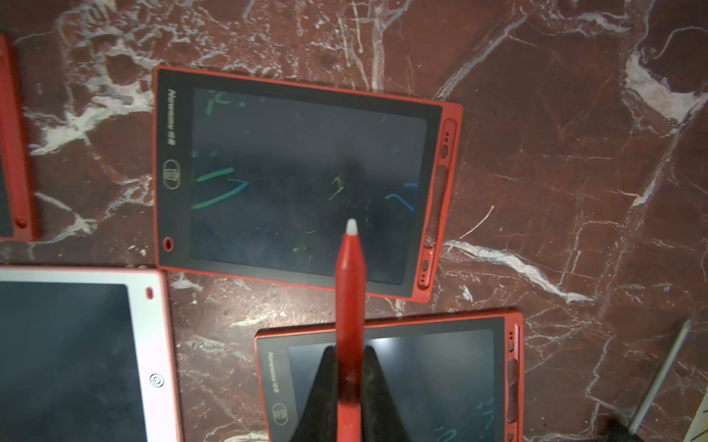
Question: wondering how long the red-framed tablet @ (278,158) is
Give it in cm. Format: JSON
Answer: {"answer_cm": 22.6}

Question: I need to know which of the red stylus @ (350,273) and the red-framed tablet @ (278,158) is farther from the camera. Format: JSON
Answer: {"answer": "red-framed tablet"}

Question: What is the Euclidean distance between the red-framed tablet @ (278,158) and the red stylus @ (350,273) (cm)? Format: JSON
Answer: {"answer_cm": 13.1}

